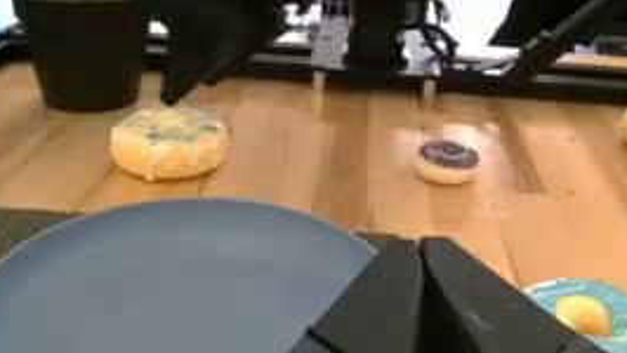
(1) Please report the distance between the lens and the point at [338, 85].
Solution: about 74.6 centimeters
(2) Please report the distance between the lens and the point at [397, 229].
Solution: about 49.2 centimeters
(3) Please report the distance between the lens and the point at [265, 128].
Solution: about 63.5 centimeters
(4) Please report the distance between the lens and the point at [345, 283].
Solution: about 39.3 centimeters
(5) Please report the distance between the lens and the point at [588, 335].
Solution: about 36.3 centimeters
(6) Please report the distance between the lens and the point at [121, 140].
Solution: about 54.9 centimeters
